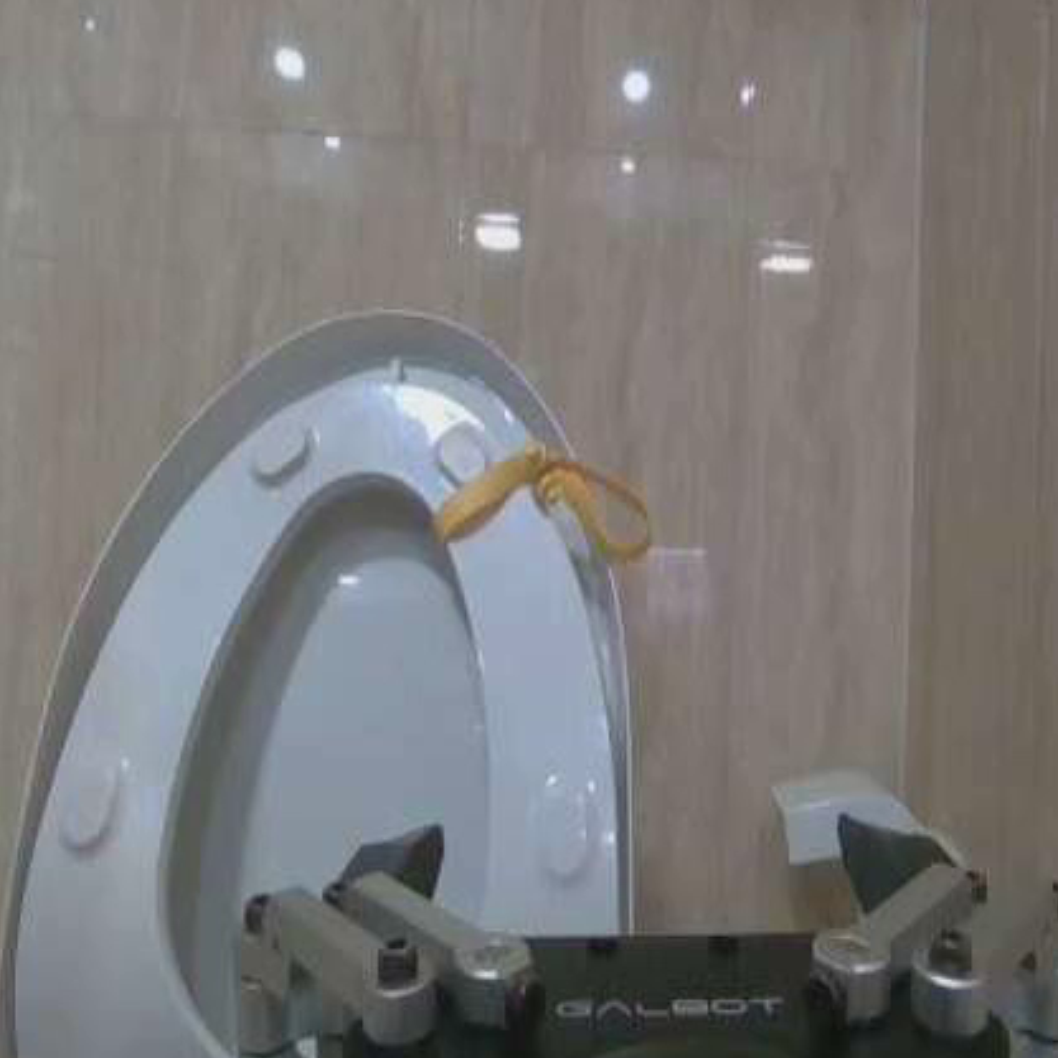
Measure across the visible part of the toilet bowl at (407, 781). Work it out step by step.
Physical span ~ 37.7 cm
Endpoints: (44, 724), (628, 817)
Apparent span = sqrt((628 - 44)**2 + (817 - 724)**2) = 591 px
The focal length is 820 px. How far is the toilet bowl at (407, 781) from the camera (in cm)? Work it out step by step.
Depth = focal length * physical span / apparent span = 820 * 37.7 / 591 = 52.3 cm
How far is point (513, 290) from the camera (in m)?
0.717
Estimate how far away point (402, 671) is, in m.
0.582
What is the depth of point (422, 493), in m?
0.561
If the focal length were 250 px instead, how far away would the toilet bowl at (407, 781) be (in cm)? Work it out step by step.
Depth = focal length * physical span / apparent span = 250 * 37.7 / 591 = 15.9 cm
